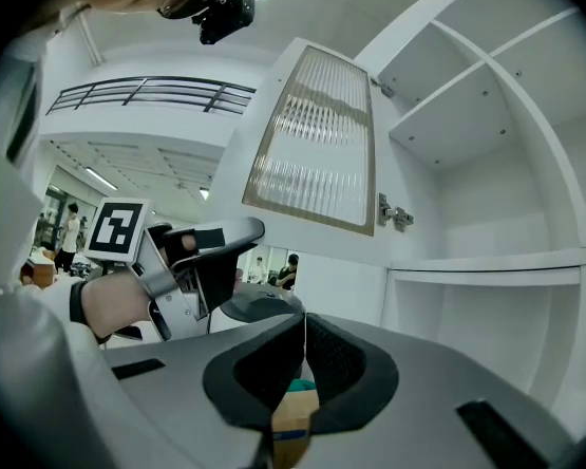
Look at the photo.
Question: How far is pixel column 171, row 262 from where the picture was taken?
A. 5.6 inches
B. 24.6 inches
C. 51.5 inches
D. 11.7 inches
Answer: A. 5.6 inches

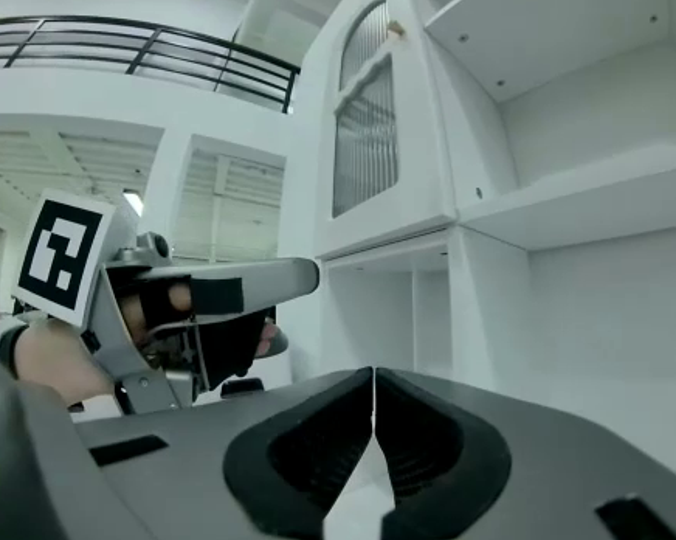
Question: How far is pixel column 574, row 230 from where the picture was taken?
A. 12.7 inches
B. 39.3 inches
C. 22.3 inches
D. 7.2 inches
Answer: D. 7.2 inches

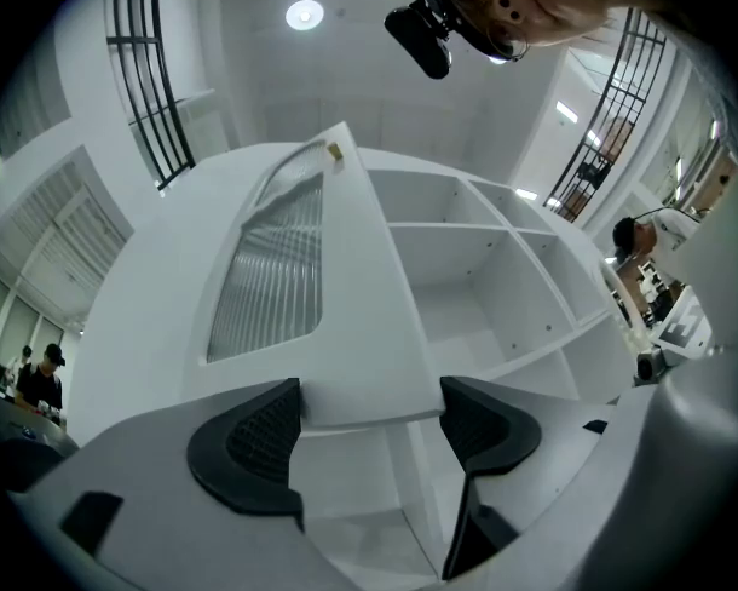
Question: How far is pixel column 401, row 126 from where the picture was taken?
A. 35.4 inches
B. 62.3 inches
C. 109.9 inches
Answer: C. 109.9 inches

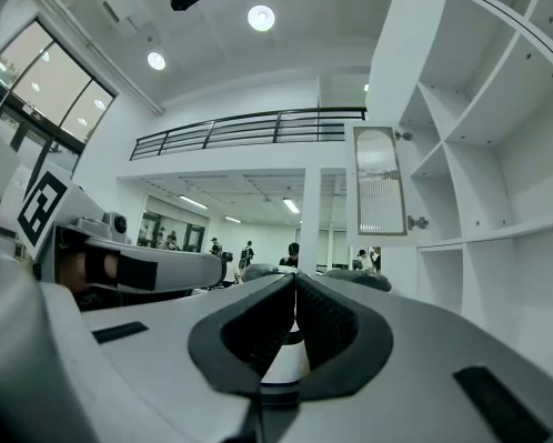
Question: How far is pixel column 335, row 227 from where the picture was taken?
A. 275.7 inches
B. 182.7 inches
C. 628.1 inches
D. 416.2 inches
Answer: B. 182.7 inches

